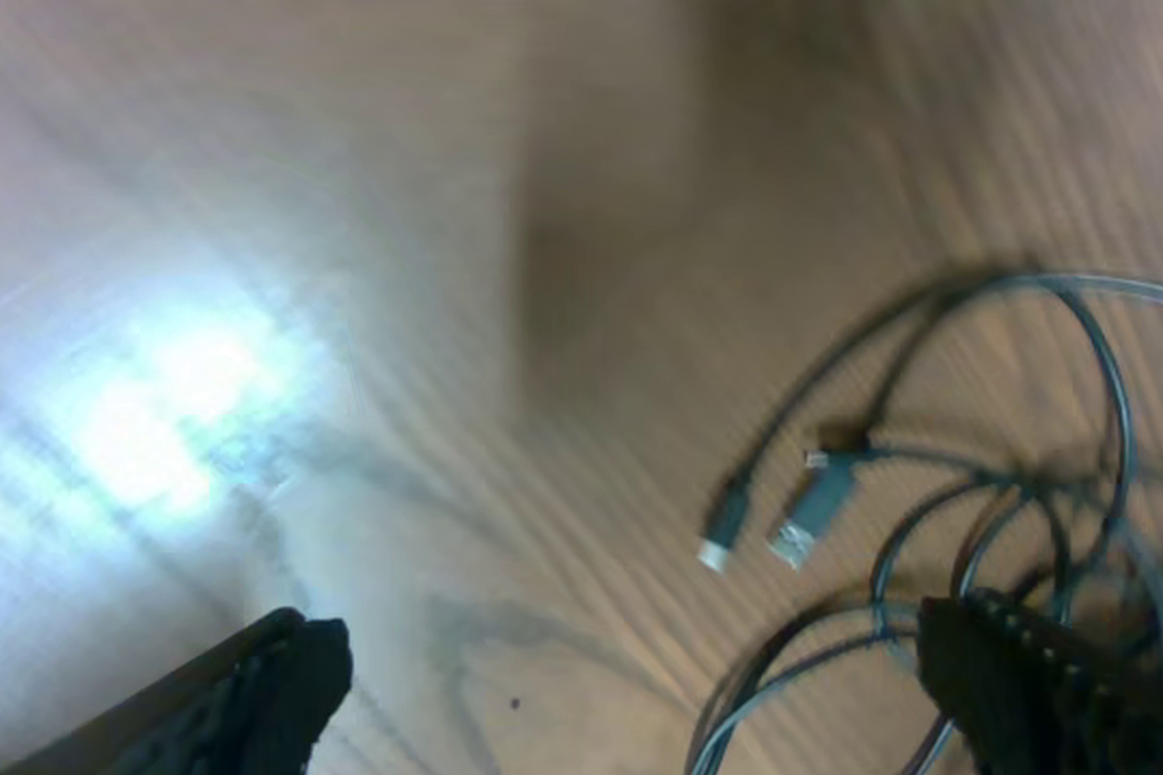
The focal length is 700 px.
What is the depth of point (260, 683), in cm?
8.0
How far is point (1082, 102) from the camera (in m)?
0.257
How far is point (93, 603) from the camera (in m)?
0.209
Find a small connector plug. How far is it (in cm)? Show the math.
Pixel: (823, 495)
Edges: (791, 563), (840, 451)
Span in the image = sqrt((840 - 791)**2 + (563 - 451)**2) = 122 px
Physical span ~ 4.7 cm
Distance from the camera = focal length * physical span / span in the image = 700 * 4.7 / 122 = 27.0 cm
